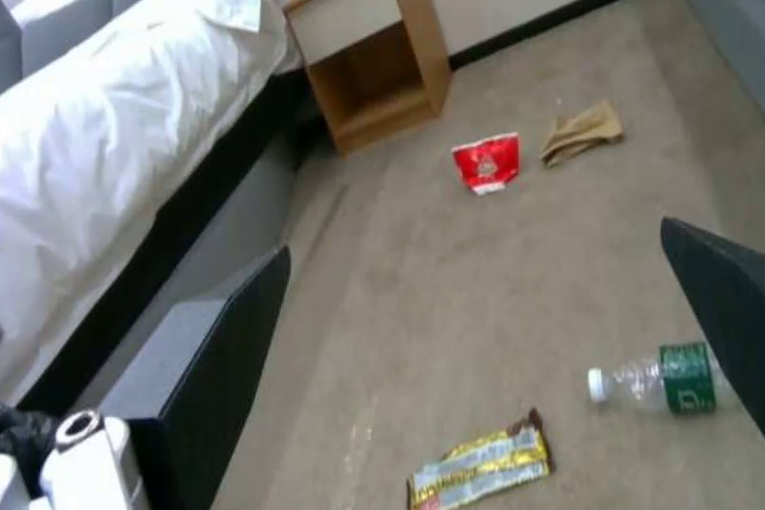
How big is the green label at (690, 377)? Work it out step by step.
Physical span ≈ 5.2 cm
Opposite edges: (664, 382), (710, 374)
Span in pixels = √((710 − 664)² + (382 − 374)²) = 47 px
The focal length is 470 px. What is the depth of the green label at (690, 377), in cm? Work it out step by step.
Depth = focal length × physical span / span in pixels = 470 × 5.2 / 47 = 52.0 cm
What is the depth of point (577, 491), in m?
0.56
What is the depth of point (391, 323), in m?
0.94
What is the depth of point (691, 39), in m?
1.21
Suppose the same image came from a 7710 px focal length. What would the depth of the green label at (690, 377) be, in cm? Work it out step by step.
Depth = focal length × physical span / span in pixels = 7710 × 5.2 / 47 = 853.0 cm
